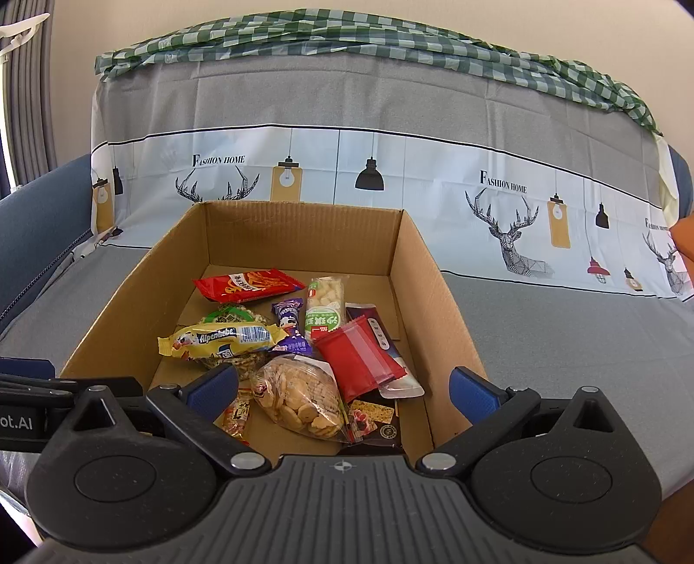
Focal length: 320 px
Prompt: How far is the open cardboard box @ column 299, row 234 away from the spot at column 160, row 47? Give it in cm. Answer in JSON.
Response: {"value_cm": 55.8}

Prompt: Please determine whether the red strip-snack bag @ column 247, row 284 is closer to the camera than the yellow Alpenliebe packet @ column 221, row 339. Answer in JSON.
Response: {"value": false}

Prompt: What is the direct line distance between the red strip-snack bag @ column 247, row 284 and the yellow Alpenliebe packet @ column 221, row 339? Give it in cm. Answer in JSON.
Response: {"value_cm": 12.3}

Prompt: Between the green checked cloth @ column 347, row 44 and the open cardboard box @ column 299, row 234, which is further from where the shot was taken? Answer in JSON.
Response: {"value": "green checked cloth"}

Prompt: Please tell me the depth of the red pouch @ column 360, row 358 as seen from the camera. Give it in cm. Answer in JSON.
Response: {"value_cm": 27.9}

